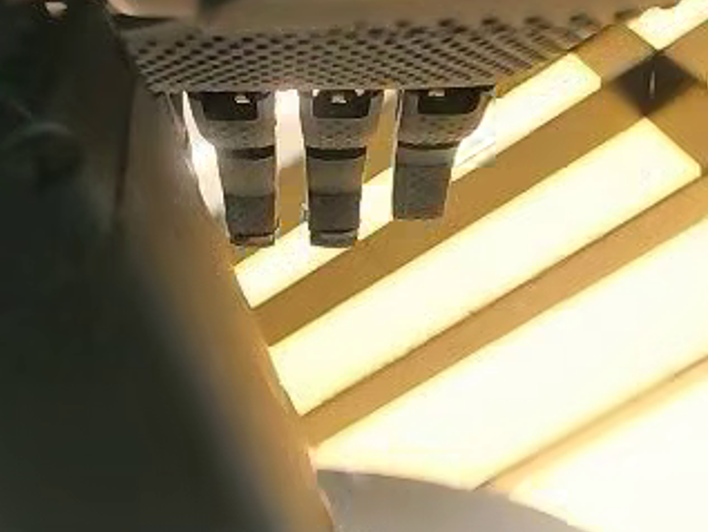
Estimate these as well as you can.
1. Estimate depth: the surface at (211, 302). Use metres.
0.059 metres
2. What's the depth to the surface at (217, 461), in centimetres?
6.0 centimetres
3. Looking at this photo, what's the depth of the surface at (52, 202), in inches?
1.8 inches
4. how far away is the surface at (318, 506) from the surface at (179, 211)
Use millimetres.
41 millimetres
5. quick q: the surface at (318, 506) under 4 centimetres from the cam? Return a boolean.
false
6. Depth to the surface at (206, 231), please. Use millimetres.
63 millimetres
